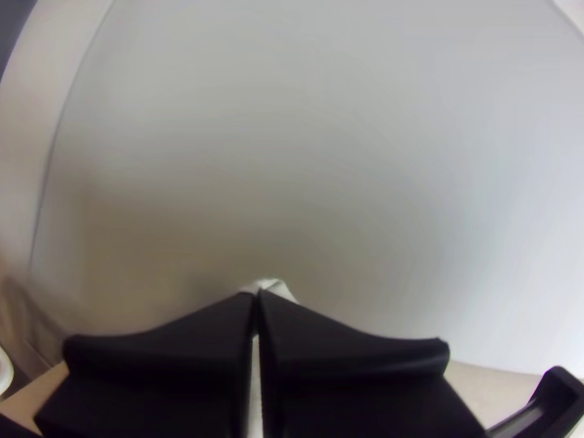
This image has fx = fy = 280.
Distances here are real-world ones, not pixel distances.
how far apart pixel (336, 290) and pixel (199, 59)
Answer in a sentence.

The straight-line distance between pixel (336, 290) and pixel (199, 59) is 473mm.

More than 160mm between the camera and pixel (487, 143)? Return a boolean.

true

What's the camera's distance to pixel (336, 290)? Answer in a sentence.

Seen from the camera, pixel (336, 290) lies at a depth of 437mm.

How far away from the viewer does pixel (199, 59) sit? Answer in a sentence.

From where the picture was taken, pixel (199, 59) is about 436mm away.

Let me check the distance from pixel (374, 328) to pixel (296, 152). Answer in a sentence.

Pixel (296, 152) lies at a distance from pixel (374, 328) of about 316mm.

